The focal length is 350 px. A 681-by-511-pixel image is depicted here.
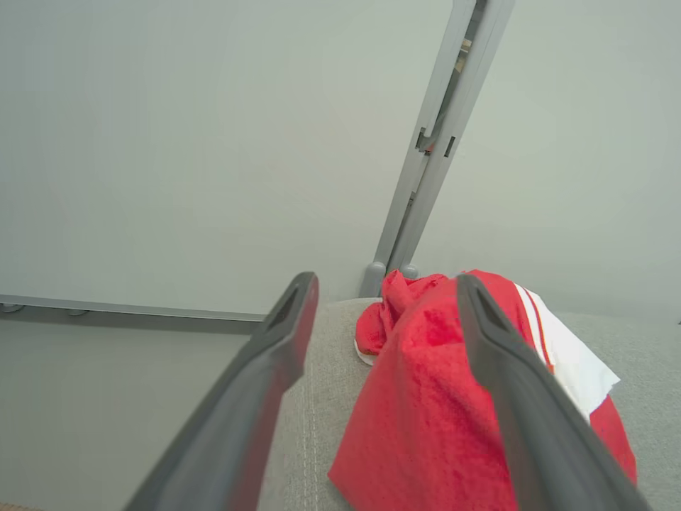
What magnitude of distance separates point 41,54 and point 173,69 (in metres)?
0.160

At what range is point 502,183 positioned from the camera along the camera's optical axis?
24.81 inches

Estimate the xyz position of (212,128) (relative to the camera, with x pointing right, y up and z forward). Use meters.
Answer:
(-0.189, 0.190, 0.533)

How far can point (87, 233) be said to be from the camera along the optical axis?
1.973 ft

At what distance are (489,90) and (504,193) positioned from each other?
0.642ft

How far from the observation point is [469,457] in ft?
0.557

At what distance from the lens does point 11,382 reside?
0.589 meters

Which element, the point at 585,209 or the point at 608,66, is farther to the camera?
the point at 585,209

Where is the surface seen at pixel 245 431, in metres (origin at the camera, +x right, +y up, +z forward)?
(-0.018, -0.033, 0.067)

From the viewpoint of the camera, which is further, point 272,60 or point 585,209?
point 585,209

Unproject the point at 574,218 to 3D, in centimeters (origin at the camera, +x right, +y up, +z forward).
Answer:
(49.3, 7.9, 68.5)

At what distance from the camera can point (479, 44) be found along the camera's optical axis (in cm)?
50.1

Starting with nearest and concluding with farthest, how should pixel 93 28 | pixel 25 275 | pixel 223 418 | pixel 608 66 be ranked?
pixel 223 418
pixel 93 28
pixel 608 66
pixel 25 275

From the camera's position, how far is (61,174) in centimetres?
54.5

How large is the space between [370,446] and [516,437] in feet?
0.555

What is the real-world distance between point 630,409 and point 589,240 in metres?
0.533

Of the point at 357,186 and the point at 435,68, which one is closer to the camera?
the point at 435,68

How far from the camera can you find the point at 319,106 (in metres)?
0.530

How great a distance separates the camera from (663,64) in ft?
1.721

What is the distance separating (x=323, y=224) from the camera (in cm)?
64.1

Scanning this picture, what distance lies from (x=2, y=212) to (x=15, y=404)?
0.985 feet

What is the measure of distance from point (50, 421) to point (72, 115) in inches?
18.00

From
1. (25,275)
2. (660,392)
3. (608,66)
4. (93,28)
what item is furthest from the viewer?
(25,275)
